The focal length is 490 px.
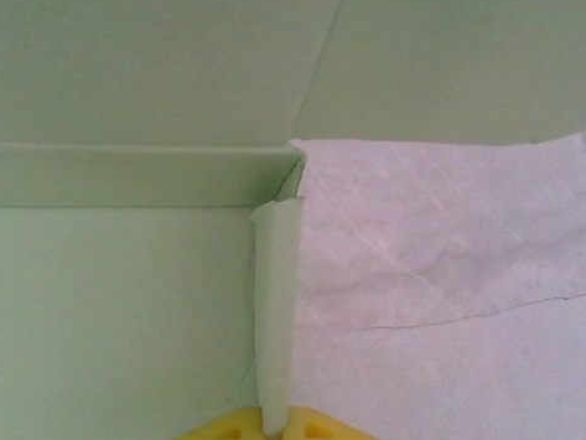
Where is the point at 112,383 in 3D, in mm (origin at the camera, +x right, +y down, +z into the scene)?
(-42, 38, 108)

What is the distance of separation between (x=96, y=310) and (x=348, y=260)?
2.43 inches

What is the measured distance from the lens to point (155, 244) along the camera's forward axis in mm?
112

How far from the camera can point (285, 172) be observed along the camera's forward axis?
11.3 centimetres

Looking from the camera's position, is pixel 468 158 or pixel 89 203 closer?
pixel 89 203

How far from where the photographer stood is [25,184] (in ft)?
0.33

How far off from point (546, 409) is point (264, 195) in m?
0.10

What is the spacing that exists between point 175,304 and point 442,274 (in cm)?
6.9

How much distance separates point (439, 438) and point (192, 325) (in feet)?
0.24

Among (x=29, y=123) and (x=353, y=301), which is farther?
(x=353, y=301)

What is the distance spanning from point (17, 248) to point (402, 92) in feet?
0.31

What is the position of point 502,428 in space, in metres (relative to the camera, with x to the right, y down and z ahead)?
(0.057, 0.057, 0.133)

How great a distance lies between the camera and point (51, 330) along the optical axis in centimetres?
10.5

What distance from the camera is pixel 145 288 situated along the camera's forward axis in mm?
111

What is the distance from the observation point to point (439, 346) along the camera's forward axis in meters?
0.13

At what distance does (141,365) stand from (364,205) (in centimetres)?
6.7

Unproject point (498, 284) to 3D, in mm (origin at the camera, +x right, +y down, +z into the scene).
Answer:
(55, 17, 133)

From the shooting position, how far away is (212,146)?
109 millimetres

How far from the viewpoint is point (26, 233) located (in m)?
0.10

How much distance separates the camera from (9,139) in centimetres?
10.3
